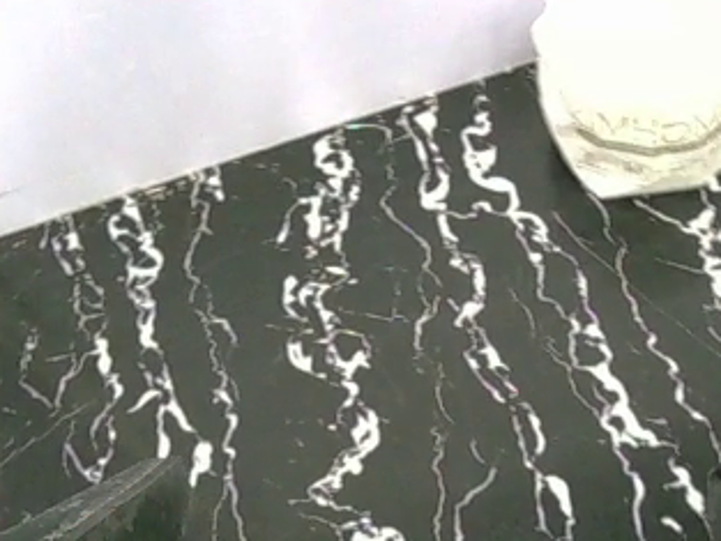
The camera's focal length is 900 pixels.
[request] How much distance lies between the point at (x=31, y=514) and the point at (x=111, y=79), point to point? Use m. Tell me briefly.
[reply] Roughly 0.293 m.
[request] What's the length of the vector from the point at (x=33, y=491) to the point at (x=61, y=247)? Use m. Tell me briefly.
[reply] ~0.199 m
[request] Looking at this photo, is the point at (x=33, y=491) farther from the camera than the point at (x=61, y=247)? Reply YES or NO.
[reply] NO
[request] What's the extra depth of the point at (x=319, y=88) beyond the point at (x=31, y=514)? Use m. Tell me briefly.
[reply] 0.103 m.
[request] Which of these is closer to the viewer: the point at (x=111, y=79) or the point at (x=687, y=484)? Answer in a sentence.
[reply] The point at (x=687, y=484) sits closer.
[request] Could you estimate how far the point at (x=390, y=74) is from the camera? Use m. Answer in a sentence.
[reply] It's about 0.686 m away.
[request] Determine the distance from the point at (x=390, y=74) to the point at (x=687, y=484). Use m. Tell me briefly.
[reply] About 0.370 m.
